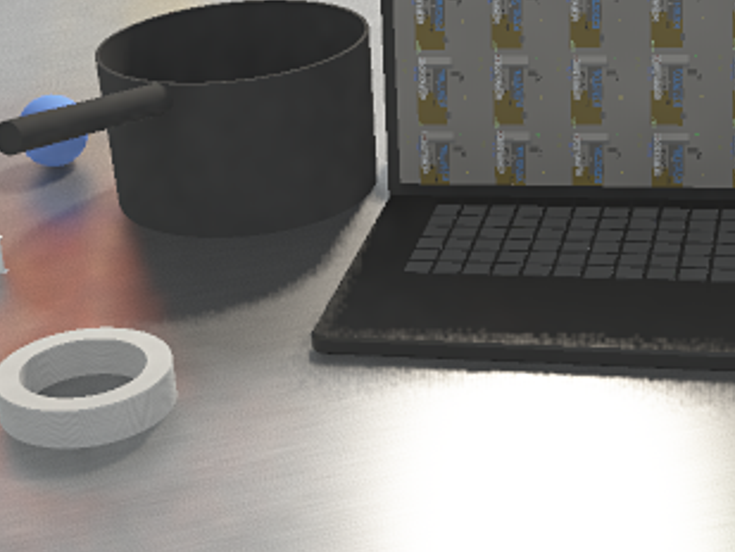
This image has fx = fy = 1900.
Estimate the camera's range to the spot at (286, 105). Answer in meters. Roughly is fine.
Close to 1.3 m.

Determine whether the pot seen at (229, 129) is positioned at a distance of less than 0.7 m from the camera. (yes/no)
no

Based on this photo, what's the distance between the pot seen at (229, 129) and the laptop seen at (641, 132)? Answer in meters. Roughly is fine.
Just about 0.3 m.

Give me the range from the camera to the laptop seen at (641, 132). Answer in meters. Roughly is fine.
Its depth is about 1.3 m.

